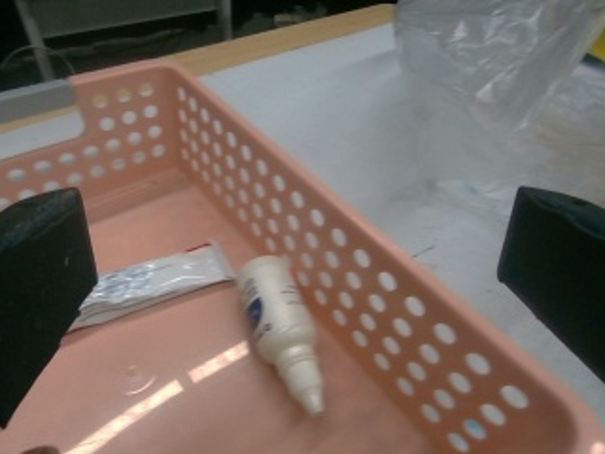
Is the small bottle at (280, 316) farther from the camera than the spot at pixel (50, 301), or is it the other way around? the small bottle at (280, 316)
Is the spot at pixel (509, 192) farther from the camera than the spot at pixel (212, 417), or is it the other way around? the spot at pixel (509, 192)
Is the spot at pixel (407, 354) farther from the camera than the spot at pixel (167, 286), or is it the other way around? the spot at pixel (167, 286)
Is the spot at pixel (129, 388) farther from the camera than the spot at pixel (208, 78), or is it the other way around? the spot at pixel (208, 78)
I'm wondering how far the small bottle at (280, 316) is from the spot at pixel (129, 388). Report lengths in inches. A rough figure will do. 3 in
